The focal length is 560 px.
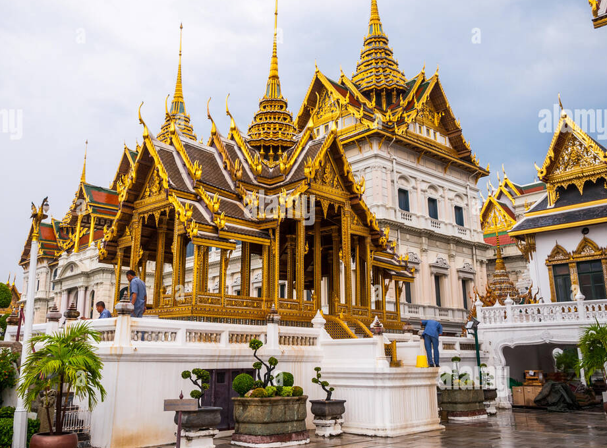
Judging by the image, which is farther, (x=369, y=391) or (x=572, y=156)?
(x=572, y=156)

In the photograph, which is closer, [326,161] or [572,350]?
[326,161]

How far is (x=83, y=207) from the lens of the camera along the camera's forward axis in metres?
46.2

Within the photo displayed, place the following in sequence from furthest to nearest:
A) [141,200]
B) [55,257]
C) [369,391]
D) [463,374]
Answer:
1. [55,257]
2. [463,374]
3. [141,200]
4. [369,391]

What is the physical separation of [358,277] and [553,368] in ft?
38.0

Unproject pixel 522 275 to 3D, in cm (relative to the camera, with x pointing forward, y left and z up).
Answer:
(3672, -1399, -328)

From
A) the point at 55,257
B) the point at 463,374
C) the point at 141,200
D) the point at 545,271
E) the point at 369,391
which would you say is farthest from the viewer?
the point at 55,257

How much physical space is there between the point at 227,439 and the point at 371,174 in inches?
861

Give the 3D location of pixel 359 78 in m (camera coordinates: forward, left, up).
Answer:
(36.15, -3.52, 9.23)

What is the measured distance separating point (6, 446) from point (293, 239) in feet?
28.6

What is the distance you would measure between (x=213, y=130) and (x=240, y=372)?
7.16 m

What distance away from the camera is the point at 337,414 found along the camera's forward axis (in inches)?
425

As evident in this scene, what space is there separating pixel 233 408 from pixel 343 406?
84.8 inches

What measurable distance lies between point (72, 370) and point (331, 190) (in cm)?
847

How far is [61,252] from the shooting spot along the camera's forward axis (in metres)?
43.3

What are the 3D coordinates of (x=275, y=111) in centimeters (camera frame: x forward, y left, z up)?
(1778, 88, 354)

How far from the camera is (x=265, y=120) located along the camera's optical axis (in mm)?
17538

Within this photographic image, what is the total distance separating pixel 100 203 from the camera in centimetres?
4505

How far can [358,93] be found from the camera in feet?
108

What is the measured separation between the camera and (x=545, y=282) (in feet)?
80.7

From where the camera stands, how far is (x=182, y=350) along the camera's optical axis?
974cm

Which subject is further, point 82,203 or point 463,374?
point 82,203

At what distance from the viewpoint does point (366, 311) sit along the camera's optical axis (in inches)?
578
